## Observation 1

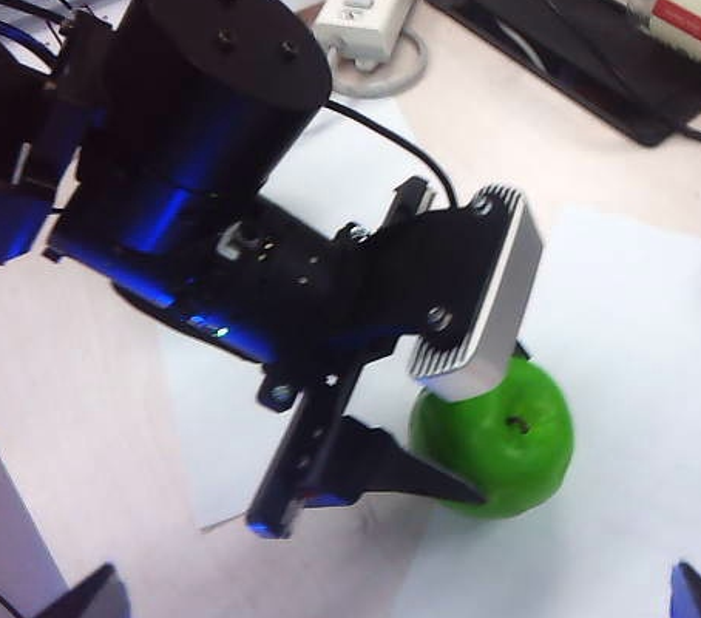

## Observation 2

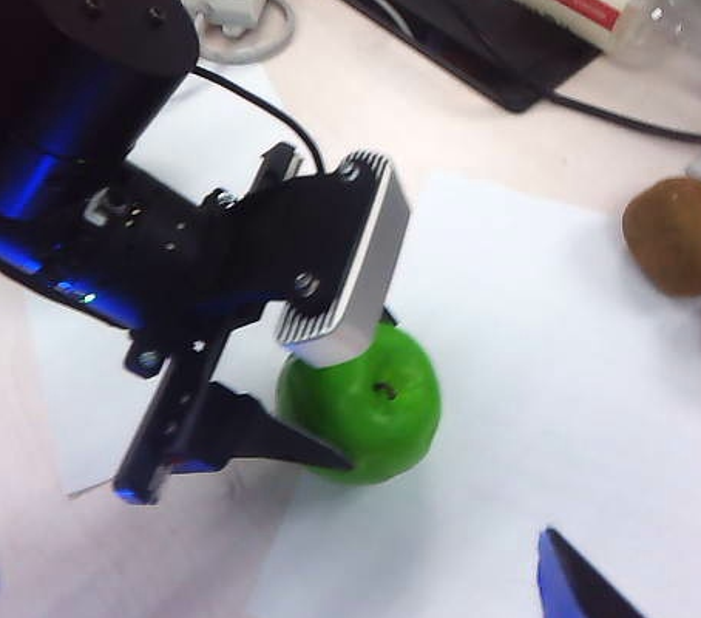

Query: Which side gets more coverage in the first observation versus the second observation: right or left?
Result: Left
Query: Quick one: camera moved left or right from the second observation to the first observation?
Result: Left
